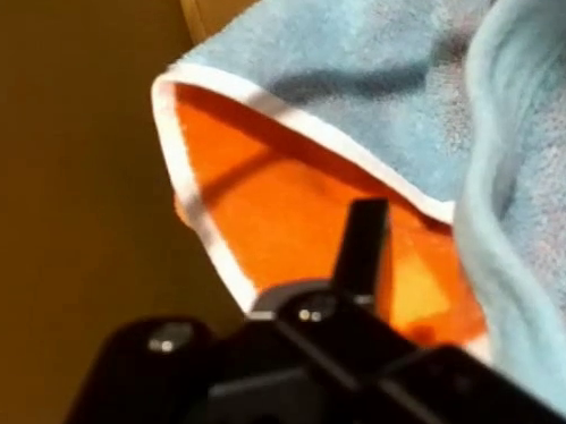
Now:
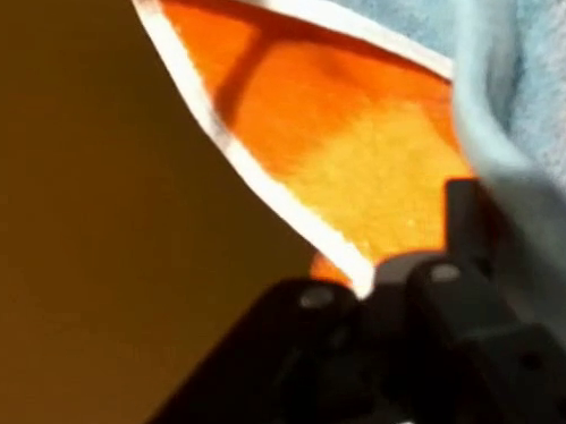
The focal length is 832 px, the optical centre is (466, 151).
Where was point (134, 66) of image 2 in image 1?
[126, 155]
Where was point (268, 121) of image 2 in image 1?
[251, 220]
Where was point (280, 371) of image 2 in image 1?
on the gripper
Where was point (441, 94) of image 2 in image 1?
[415, 225]
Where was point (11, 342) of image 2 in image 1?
out of view
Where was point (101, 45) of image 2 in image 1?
[103, 129]
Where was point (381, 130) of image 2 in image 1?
hidden
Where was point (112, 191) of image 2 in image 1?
[81, 261]
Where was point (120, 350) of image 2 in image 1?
[51, 415]
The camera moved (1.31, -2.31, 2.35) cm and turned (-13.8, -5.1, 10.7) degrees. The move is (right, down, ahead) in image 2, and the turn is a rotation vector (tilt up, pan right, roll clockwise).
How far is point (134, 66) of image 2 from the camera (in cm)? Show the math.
In image 1: (126, 155)
Lens distortion: small
With the camera's turn undone = (126, 155) rotated by (13.8, 5.1, -10.7) degrees = (192, 12)
Parallax in x = 192 − 134 = 58 px
Pixels from centre = 192 − 466 = -274 px
Depth = (focal length × move right − pixels from centre × move ahead) / parallax = (832 × 1.31 − (-274) × 2.35) / 58 = (1089.92 − (-643.9)) / 58 = 1733.82 / 58 = 29.9 cm
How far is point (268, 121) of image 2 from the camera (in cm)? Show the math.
In image 1: (251, 220)
Lens distortion: small
With the camera's turn undone = (251, 220) rotated by (13.8, 5.1, -10.7) degrees = (325, 52)
Parallax in y = 52 − 121 = -69 px
Pixels from centre = 52 − 151 = -99 px
Depth = (focal length × move down − pixels from centre × move ahead) / parallax = (832 × (-2.31) − (-99) × 2.35) / (-69) = (-1921.92 − (-232.65)) / (-69) = -1689.27 / (-69) = 24.5 cm
